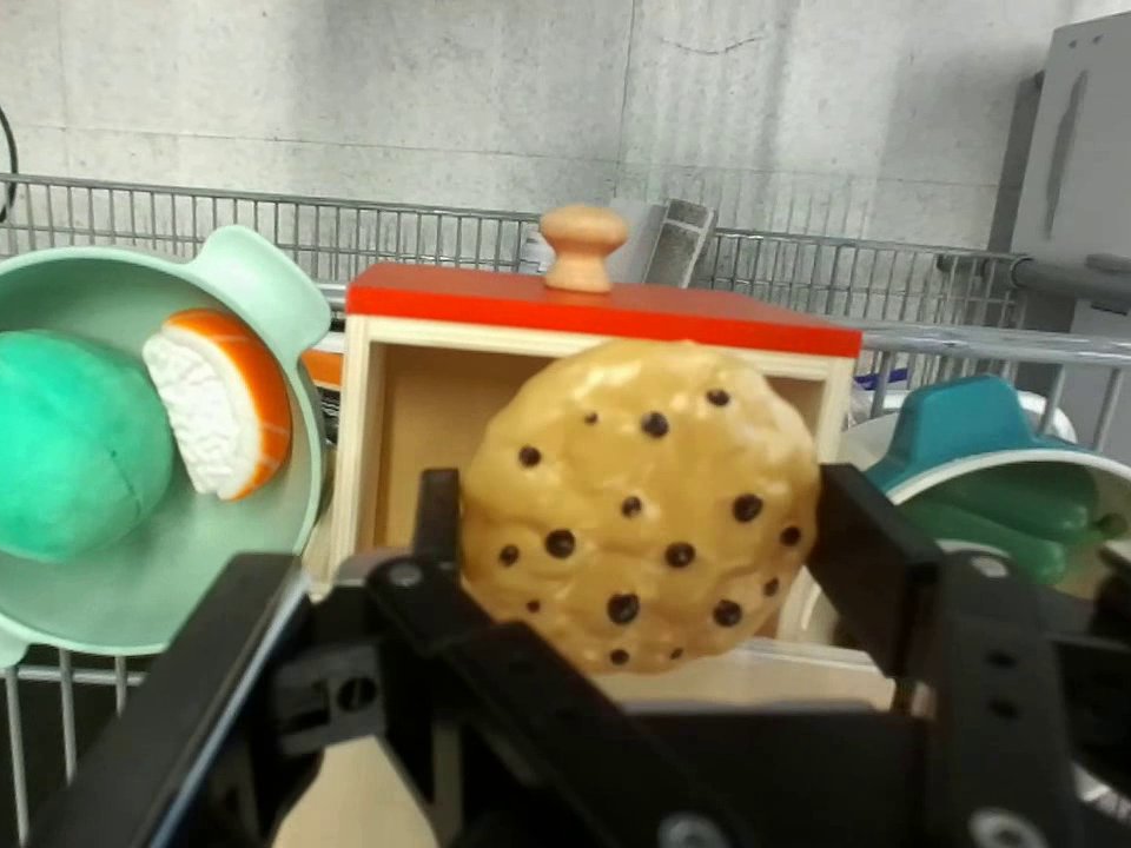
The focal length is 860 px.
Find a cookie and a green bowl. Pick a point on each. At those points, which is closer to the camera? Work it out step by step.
Cookie: pixel (642, 519), depth ≈ 15.4 cm
Green bowl: pixel (119, 630), depth ≈ 25.8 cm
Comparison: 15.4 < 25.8
Closer: cookie
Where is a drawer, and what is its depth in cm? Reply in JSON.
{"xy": [467, 299], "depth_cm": 18.6}
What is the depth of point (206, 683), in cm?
9.8
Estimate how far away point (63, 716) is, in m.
0.337
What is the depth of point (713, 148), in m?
0.944
